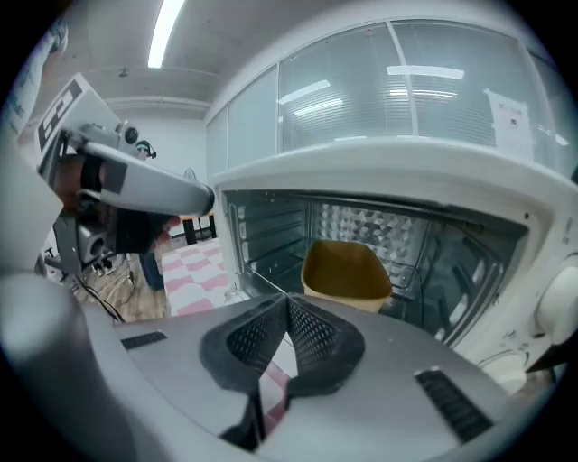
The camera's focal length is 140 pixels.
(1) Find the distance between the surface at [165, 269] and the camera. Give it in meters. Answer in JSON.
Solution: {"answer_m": 0.363}
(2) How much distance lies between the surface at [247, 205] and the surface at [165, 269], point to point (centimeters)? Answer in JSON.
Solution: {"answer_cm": 40.9}
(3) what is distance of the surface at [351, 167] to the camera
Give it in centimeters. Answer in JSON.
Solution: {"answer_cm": 6.7}
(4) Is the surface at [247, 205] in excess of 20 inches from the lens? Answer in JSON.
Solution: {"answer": false}
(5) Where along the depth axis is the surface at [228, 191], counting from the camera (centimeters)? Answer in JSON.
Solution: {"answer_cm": 21.7}
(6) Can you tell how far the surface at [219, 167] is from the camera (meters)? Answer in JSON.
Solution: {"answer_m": 2.089}
